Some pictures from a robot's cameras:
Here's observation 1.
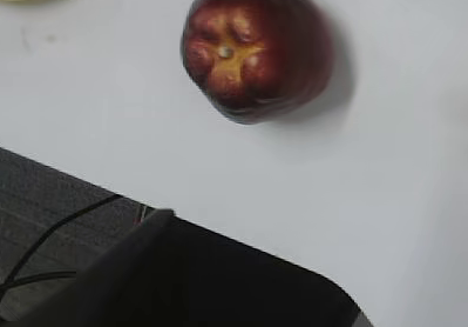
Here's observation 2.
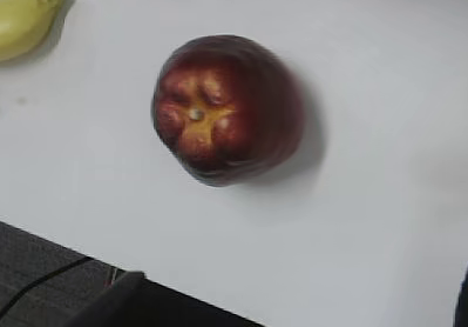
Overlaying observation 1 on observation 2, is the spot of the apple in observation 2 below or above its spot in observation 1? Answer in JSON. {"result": "below"}
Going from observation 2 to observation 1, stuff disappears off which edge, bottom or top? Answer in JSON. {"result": "top"}
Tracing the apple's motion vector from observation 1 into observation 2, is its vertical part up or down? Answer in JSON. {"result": "down"}
